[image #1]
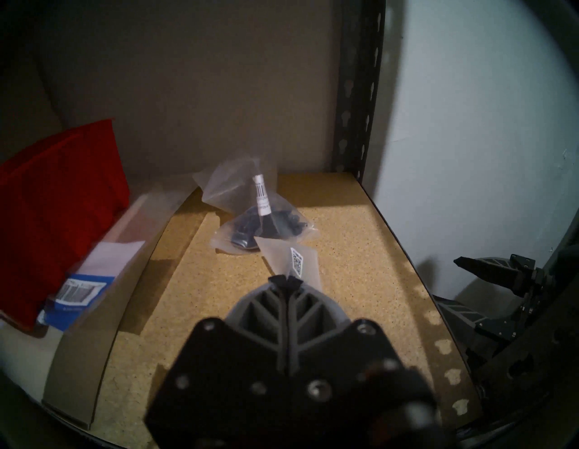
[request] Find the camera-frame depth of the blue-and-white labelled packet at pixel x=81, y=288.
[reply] 0.106 m.
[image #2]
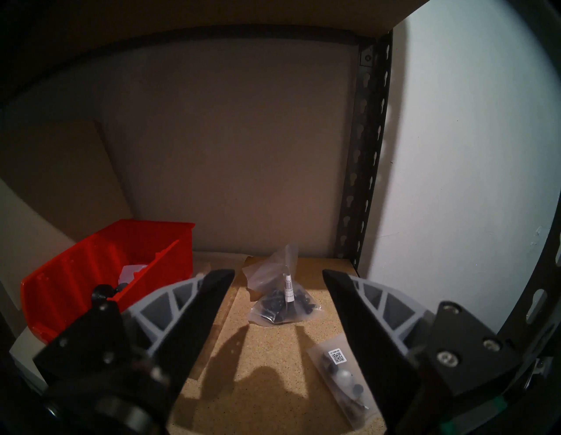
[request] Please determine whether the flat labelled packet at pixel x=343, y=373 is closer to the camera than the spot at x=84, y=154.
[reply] Yes.
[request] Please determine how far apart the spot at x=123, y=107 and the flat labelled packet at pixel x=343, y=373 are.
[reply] 0.483 m.
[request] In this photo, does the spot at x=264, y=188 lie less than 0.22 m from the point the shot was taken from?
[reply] No.
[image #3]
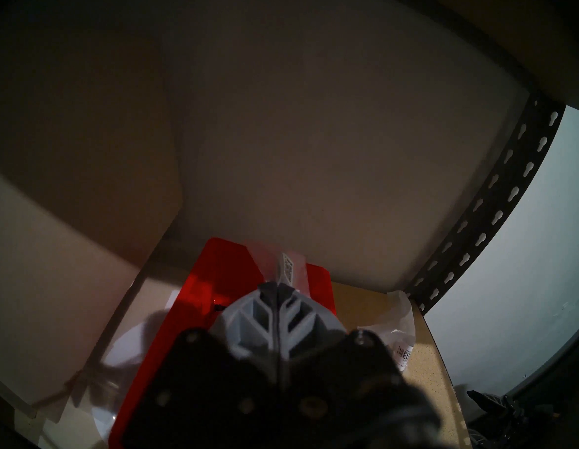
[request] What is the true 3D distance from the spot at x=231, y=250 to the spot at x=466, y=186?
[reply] 0.324 m.
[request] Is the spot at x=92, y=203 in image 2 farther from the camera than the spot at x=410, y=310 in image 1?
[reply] Yes.
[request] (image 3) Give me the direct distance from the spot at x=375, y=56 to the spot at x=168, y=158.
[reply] 0.239 m.
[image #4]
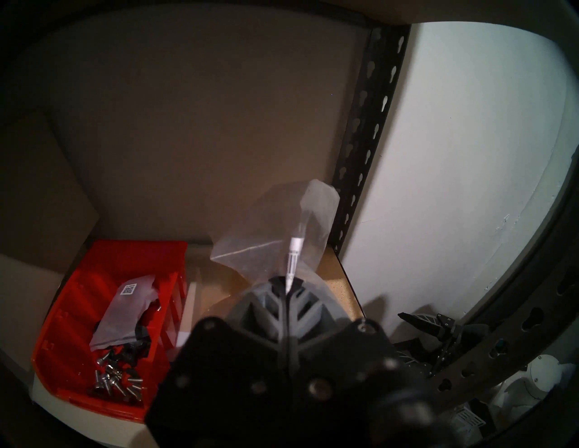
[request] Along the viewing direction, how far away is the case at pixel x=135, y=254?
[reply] 0.222 m.
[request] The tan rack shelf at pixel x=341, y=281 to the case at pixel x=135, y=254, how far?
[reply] 0.302 m.
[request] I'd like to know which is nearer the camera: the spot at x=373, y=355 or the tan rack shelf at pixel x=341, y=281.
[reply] The spot at x=373, y=355.
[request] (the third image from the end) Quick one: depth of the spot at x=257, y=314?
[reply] 0.255 m.
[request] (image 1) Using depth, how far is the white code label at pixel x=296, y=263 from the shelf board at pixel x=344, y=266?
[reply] 0.059 m.
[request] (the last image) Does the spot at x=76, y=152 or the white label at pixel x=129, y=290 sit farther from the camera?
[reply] The spot at x=76, y=152.
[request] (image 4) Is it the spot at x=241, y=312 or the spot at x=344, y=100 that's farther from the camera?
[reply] The spot at x=344, y=100.
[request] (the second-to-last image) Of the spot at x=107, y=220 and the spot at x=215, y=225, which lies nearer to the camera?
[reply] The spot at x=107, y=220.
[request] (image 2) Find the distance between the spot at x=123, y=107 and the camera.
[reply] 0.313 m.
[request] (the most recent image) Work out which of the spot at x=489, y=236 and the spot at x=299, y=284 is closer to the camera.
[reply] The spot at x=299, y=284.
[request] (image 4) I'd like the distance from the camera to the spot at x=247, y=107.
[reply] 0.282 m.
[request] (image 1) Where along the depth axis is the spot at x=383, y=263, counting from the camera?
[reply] 0.185 m.
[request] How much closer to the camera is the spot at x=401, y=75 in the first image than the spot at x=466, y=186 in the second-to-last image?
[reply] 0.049 m.
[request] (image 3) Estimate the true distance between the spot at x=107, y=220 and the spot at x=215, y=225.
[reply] 0.205 m.
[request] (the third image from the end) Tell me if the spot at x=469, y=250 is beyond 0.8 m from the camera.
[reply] No.
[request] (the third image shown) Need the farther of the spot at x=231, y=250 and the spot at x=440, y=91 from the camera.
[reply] The spot at x=440, y=91.
